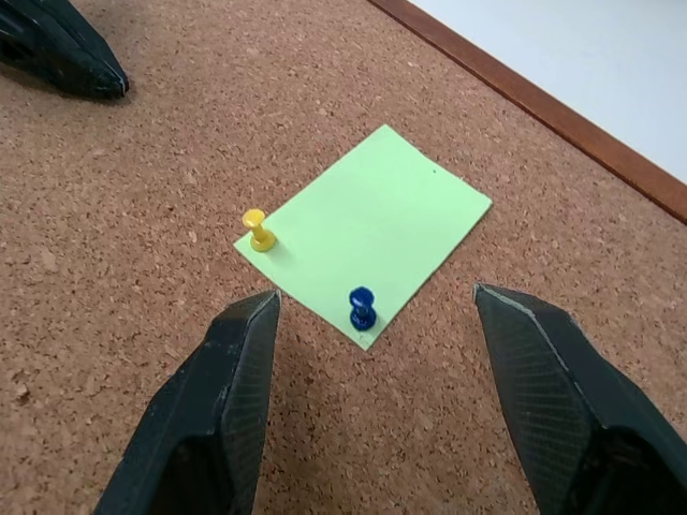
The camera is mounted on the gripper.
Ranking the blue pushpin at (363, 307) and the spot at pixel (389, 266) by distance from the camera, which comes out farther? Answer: the spot at pixel (389, 266)
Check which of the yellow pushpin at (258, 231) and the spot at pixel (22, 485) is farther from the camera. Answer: the yellow pushpin at (258, 231)
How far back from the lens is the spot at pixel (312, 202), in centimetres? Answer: 14.1 centimeters
